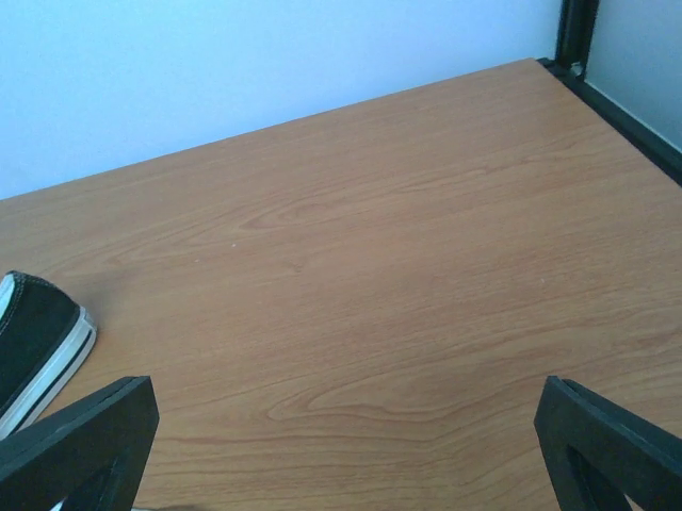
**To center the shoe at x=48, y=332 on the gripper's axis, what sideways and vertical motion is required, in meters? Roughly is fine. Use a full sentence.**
The in-plane displacement from the gripper axis to the shoe at x=48, y=332 amounts to 0.23 m to the left and 0.12 m down.

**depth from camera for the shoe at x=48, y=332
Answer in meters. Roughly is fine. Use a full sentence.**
Seen from the camera, the shoe at x=48, y=332 lies at a depth of 0.31 m.

